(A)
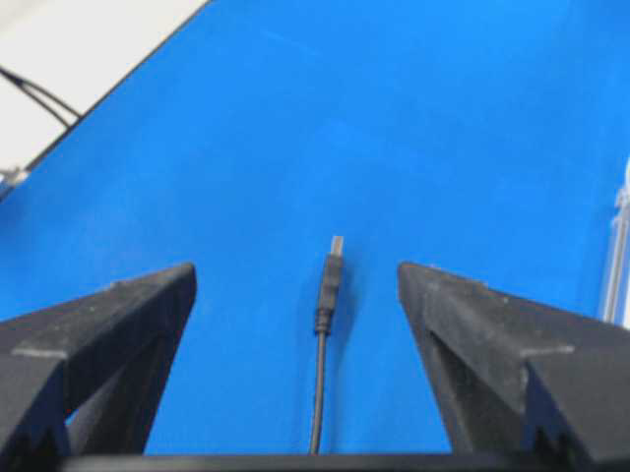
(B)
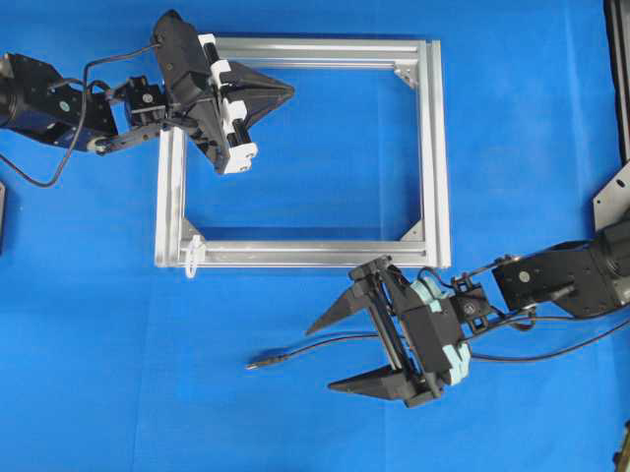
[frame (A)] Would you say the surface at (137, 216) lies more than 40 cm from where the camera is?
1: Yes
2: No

2

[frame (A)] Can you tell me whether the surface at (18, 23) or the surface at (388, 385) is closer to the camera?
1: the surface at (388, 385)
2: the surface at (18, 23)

1

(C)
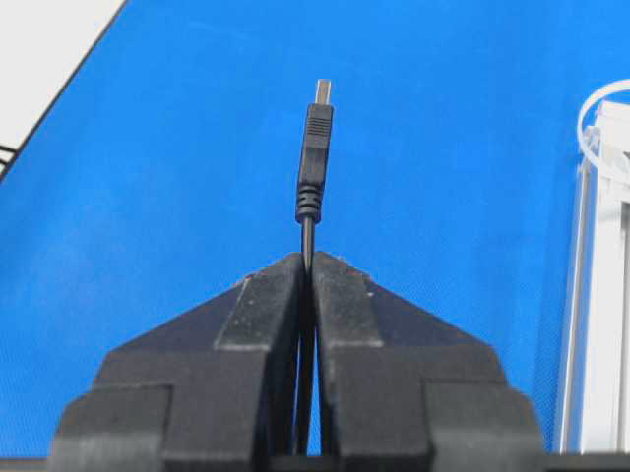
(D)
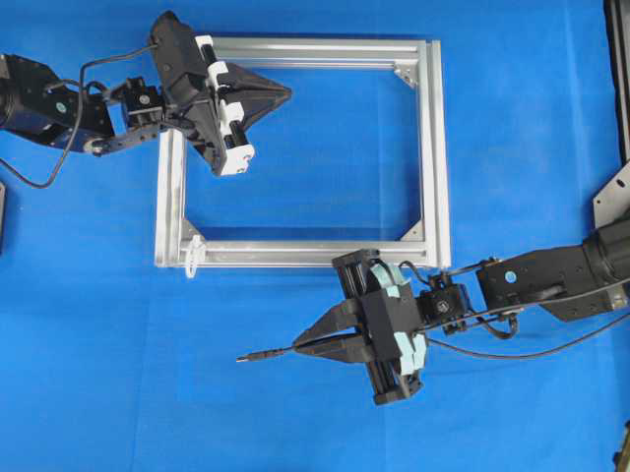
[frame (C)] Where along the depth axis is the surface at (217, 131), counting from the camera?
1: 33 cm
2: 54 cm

1

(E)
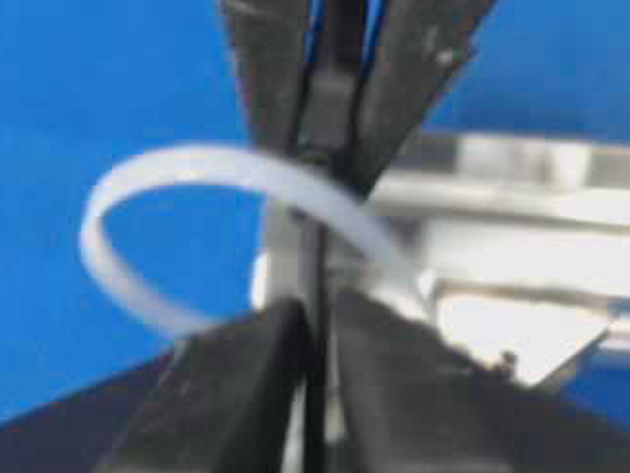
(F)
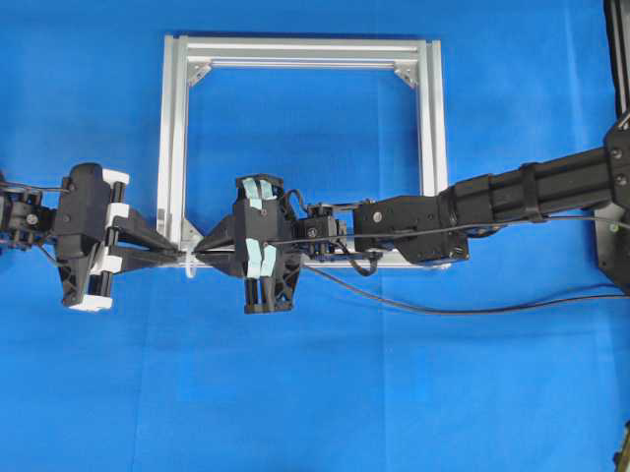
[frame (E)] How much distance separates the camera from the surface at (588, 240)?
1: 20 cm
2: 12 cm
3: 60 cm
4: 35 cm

1

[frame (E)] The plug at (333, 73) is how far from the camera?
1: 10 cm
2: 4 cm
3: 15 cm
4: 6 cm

3

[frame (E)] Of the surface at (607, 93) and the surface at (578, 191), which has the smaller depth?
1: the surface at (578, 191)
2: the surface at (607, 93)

1

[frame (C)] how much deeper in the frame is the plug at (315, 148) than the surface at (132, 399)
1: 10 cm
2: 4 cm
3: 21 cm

1

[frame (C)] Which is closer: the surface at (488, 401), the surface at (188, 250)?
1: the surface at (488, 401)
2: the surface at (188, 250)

1

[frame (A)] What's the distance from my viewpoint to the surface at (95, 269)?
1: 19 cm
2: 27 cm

2

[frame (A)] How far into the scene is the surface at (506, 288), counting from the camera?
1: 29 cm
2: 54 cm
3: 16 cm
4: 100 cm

1

